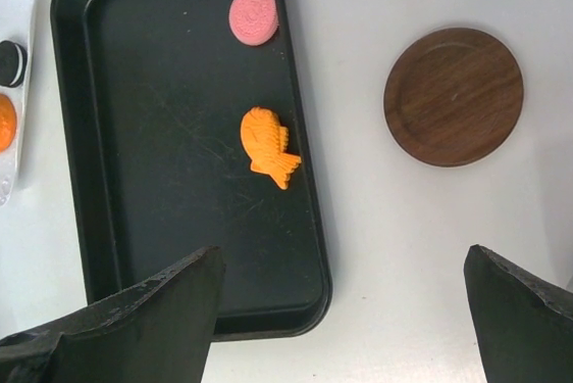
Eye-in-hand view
<question>The pink cookie stays where it is. Does the black tray located at (163, 81) need to be moved left or right to reach it?</question>
<answer>right</answer>
<question>In this photo, with respect to the black tray located at (163, 81), does the wooden coaster located at (455, 80) appear left or right?</question>
<answer>right</answer>
<question>The black tray located at (163, 81) doesn't move. Which way, right or left, does the orange fish pastry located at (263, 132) need to travel in the image to reach it?</question>
<answer>left</answer>
<question>Is the wooden coaster located at (455, 80) more than 14 cm in width? Yes or no?</question>
<answer>no</answer>
